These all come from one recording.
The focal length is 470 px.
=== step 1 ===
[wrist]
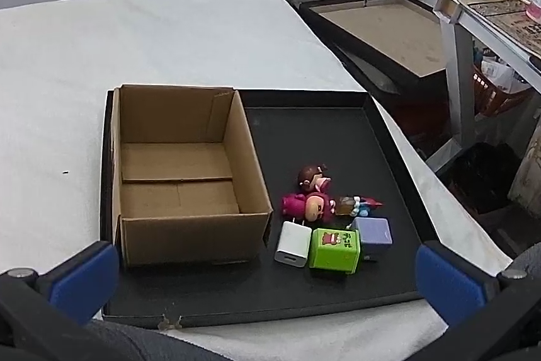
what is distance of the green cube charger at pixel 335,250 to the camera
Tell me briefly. About 49.7 centimetres.
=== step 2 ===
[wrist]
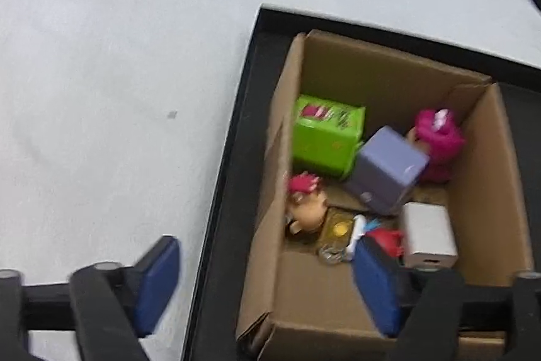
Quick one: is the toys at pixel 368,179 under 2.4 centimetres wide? no
